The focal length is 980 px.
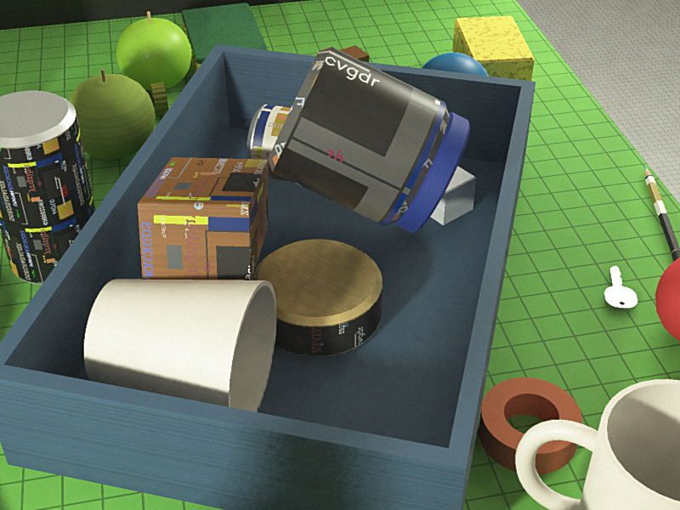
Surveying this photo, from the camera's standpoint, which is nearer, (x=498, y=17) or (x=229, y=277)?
(x=229, y=277)

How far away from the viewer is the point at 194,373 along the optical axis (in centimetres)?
53.0

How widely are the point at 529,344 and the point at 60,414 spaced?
0.298 m

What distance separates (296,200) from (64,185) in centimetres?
18.8

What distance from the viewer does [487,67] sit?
33.65 inches

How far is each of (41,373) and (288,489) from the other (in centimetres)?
14.4

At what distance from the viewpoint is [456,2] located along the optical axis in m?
1.030

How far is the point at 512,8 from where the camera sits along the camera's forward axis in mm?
1021

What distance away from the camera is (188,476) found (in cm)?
53.0

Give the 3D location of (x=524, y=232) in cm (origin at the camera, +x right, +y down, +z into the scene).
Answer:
(13.7, -1.7, 73.1)

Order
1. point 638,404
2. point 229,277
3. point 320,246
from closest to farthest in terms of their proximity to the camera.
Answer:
point 638,404, point 229,277, point 320,246

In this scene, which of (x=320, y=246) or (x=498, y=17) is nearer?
(x=320, y=246)

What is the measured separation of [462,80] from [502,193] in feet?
0.490

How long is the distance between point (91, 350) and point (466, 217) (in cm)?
31.3

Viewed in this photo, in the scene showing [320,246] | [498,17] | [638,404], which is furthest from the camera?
[498,17]

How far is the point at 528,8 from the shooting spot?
2.686 metres

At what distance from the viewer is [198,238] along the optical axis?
0.572 m

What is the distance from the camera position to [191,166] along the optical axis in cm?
63.7

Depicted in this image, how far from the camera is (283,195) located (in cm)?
76.2

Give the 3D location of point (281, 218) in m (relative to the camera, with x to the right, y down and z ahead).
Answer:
(-0.044, -0.027, 0.740)

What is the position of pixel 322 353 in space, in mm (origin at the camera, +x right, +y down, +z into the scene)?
(-11, 62, 621)

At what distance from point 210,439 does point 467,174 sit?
317 millimetres

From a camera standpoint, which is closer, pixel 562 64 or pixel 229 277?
pixel 229 277
